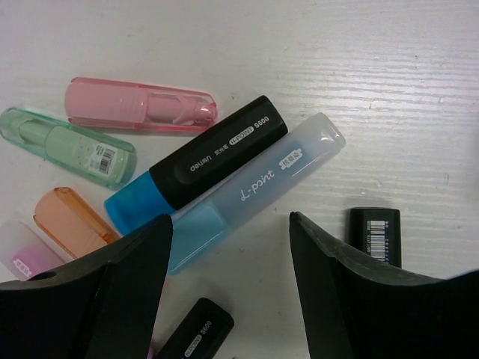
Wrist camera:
left/right shift for the orange-capped highlighter at (63,216)	Left: 3.7 inches
depth to the orange-capped highlighter at (63,216)	6.4 inches
